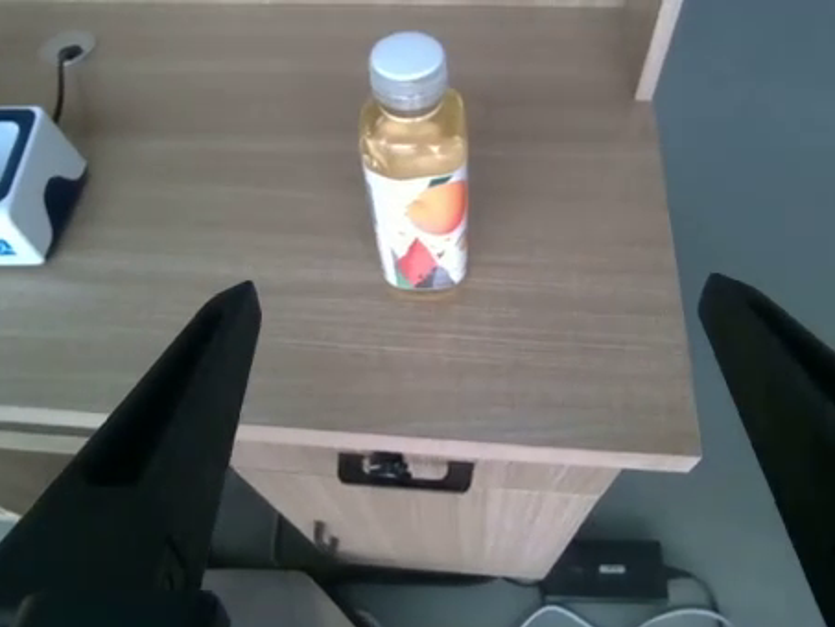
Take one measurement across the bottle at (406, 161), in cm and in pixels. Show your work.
Physical size ≈ 5.7 cm
Endpoints: (364, 161), (465, 161)
Apparent size = 465 − 364 = 101 px
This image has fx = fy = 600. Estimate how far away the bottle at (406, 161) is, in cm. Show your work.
Distance = focal length × physical size / apparent size = 600 × 5.7 / 101 = 33.9 cm
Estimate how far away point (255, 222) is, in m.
0.490
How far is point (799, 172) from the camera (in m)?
1.424
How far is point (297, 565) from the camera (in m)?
1.031
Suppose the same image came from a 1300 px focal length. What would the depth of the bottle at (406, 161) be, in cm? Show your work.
Distance = focal length × physical size / apparent size = 1300 × 5.7 / 101 = 73.4 cm
